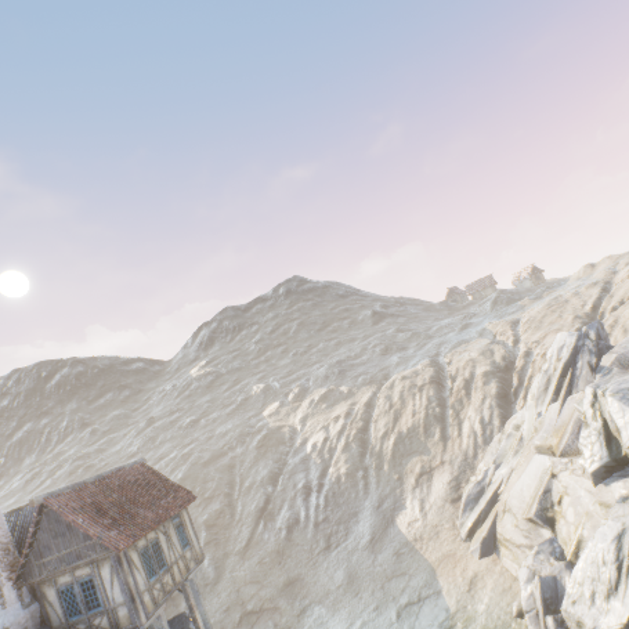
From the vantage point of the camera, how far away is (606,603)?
54.5 ft

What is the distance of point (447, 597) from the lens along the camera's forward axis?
84.6 feet

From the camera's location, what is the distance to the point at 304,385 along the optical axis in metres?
74.6

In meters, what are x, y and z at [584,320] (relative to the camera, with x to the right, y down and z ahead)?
(27.65, 0.87, 45.31)

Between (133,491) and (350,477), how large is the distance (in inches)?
1055

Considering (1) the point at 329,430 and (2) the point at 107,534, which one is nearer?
(2) the point at 107,534

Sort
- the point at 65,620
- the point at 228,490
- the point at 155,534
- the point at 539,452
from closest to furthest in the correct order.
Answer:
the point at 65,620 → the point at 155,534 → the point at 539,452 → the point at 228,490

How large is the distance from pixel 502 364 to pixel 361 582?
1082 inches

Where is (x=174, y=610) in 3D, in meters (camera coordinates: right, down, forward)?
(-11.74, 25.05, 35.18)

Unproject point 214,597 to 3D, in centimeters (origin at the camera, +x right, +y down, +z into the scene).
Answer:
(-839, 2407, 3534)

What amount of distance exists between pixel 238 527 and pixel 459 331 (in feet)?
157

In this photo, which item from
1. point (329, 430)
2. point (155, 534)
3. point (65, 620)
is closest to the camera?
point (65, 620)

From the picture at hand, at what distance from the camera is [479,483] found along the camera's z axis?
109ft

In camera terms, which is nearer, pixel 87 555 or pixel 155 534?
pixel 87 555

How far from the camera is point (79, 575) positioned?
1664 centimetres

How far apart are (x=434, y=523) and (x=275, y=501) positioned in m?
17.8

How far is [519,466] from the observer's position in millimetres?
29398

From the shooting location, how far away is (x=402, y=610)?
26672 mm

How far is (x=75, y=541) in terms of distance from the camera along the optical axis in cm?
1670

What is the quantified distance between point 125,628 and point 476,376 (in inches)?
1555

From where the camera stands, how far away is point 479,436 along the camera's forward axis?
128ft

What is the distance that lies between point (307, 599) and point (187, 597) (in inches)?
596
